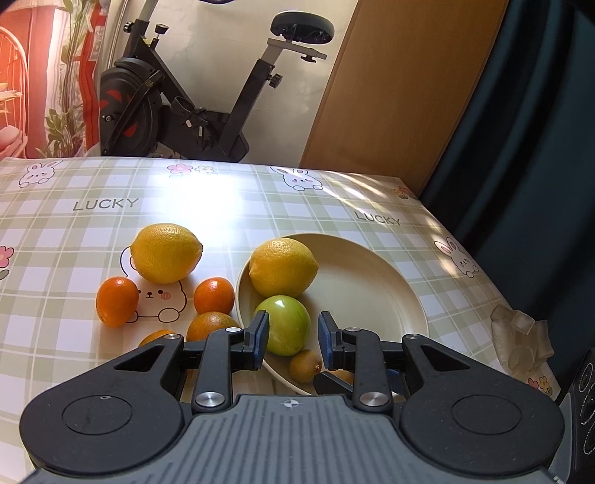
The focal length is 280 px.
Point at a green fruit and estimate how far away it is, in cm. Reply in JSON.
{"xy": [283, 324], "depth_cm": 19.8}
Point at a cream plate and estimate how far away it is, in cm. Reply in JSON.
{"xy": [376, 295], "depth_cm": 29.7}
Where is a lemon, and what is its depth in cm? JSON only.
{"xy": [283, 267], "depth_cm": 23.0}
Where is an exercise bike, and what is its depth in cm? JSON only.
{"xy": [179, 107], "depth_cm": 71.4}
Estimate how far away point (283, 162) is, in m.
1.327
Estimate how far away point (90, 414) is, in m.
0.045
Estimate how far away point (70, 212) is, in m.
0.261
